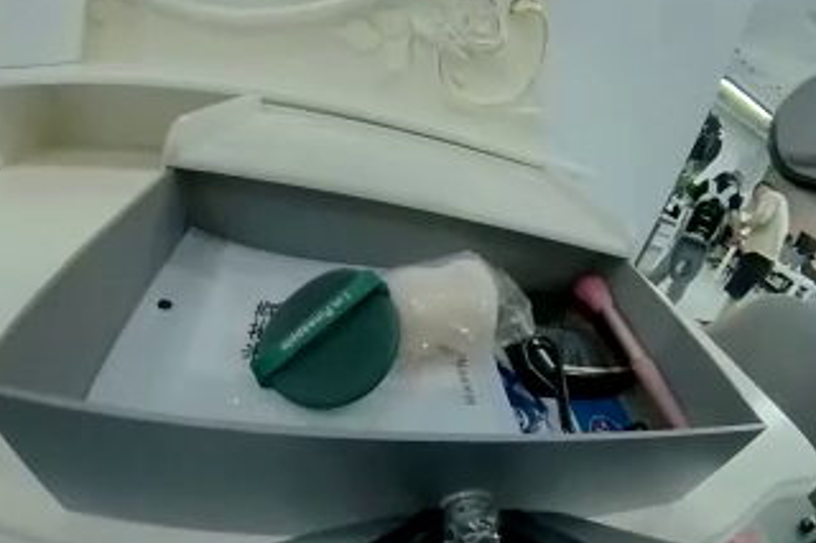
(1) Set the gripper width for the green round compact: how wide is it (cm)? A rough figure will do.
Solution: about 6 cm
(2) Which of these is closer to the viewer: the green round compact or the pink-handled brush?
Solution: the green round compact
